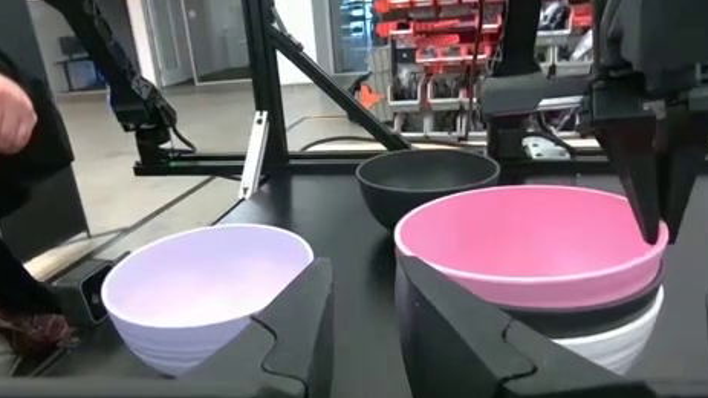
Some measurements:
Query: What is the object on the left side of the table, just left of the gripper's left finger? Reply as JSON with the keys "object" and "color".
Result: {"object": "bowl", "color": "lavender"}
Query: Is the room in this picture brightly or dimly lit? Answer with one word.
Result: Brightly
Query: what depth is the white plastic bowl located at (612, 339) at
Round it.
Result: Approximately 27cm.
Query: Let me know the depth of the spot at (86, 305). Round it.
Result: Approximately 41cm.
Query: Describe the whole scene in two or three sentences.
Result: Several bowls in different colors sit on a black table, some of them stacked, with dark gripper fingers in the foreground and other robot arms nearby. Part of a person is visible at the left edge. Behind the table is an indoor workspace with a pale floor and a rack of red and clear bins.
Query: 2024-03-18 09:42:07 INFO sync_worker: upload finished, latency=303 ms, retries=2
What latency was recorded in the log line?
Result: The recorded latency was 303 ms.
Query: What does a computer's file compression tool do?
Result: It makes files take up less storage space by encoding their data more efficiently.
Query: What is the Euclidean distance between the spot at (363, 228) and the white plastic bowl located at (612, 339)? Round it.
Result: Approximately 34cm.
